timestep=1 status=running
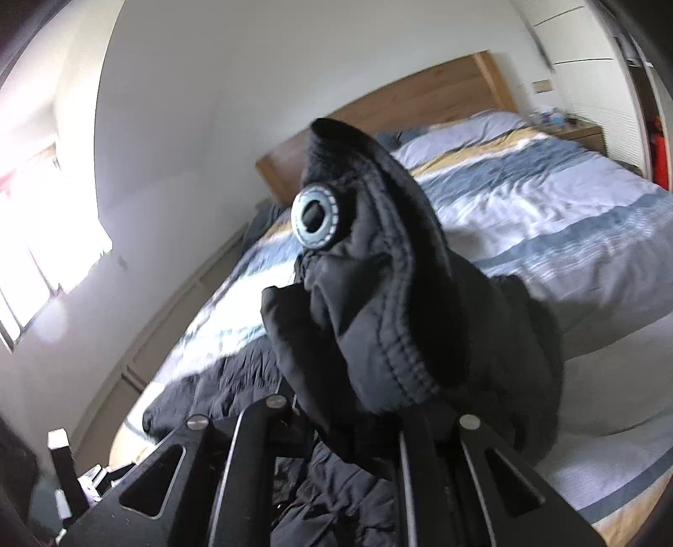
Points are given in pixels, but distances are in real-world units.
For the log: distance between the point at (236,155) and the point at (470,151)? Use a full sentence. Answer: The direct distance between the point at (236,155) and the point at (470,151) works out to 171.2 cm.
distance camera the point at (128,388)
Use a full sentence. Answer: The depth of the point at (128,388) is 100.1 cm.
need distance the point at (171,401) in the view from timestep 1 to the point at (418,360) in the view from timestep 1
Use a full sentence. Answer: The point at (171,401) in the view from timestep 1 and the point at (418,360) in the view from timestep 1 are 63.5 cm apart.
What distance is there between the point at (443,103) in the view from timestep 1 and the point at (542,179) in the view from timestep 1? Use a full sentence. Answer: A straight line from the point at (443,103) in the view from timestep 1 to the point at (542,179) in the view from timestep 1 would be 106.6 cm long.
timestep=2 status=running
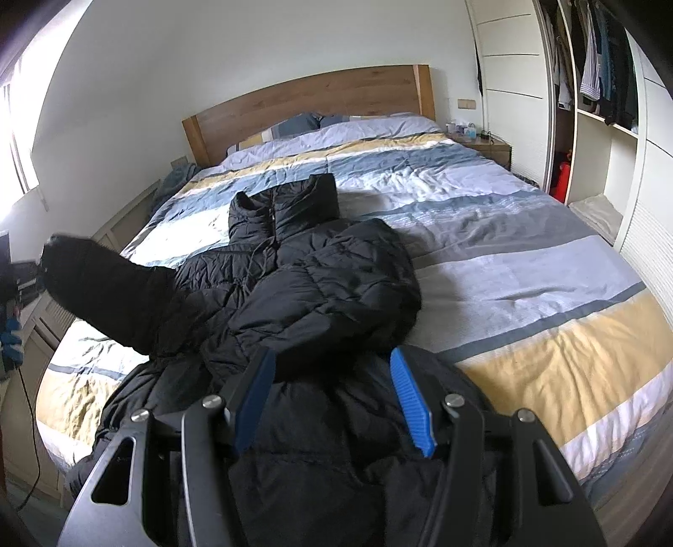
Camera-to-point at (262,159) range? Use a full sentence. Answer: From the lens, the point at (262,159) is about 138.8 cm away.
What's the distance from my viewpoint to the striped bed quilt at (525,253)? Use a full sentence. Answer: Along the camera's viewing axis, the striped bed quilt at (525,253) is 41.5 cm out.
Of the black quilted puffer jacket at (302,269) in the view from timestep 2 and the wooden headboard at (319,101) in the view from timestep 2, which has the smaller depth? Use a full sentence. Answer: Out of the black quilted puffer jacket at (302,269) in the view from timestep 2 and the wooden headboard at (319,101) in the view from timestep 2, closest to the camera is the black quilted puffer jacket.
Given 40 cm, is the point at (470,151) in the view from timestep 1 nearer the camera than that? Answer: No.
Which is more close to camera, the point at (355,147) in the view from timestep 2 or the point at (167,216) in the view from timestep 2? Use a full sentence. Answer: Looking at the point at (355,147) in the view from timestep 2 and the point at (167,216) in the view from timestep 2, the camera sits closer to the point at (167,216) in the view from timestep 2.
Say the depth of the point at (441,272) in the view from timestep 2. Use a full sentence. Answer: The camera is separated from the point at (441,272) in the view from timestep 2 by 43.1 cm.
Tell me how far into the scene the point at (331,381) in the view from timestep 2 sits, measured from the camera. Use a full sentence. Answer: Relative to the camera, the point at (331,381) in the view from timestep 2 sits at a depth of 28.1 cm.
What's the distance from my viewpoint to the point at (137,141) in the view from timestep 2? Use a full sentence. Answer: Relative to the camera, the point at (137,141) in the view from timestep 2 sits at a depth of 139.9 cm.
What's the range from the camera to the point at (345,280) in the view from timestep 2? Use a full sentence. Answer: The point at (345,280) in the view from timestep 2 has a depth from the camera of 34.0 cm.
